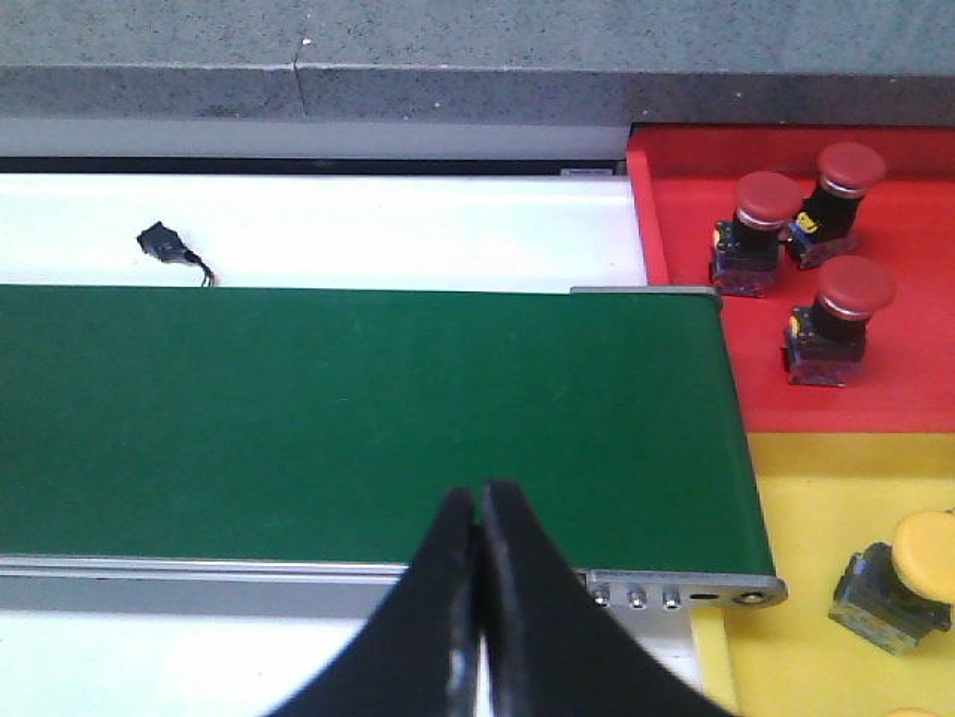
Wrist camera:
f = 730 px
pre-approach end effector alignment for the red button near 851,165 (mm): 216 to the right; 15 up
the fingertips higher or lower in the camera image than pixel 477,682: higher
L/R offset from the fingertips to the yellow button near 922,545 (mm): 174 to the right
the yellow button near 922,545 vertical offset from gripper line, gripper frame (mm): 108 down
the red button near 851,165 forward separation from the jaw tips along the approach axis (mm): 347
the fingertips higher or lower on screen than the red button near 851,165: lower
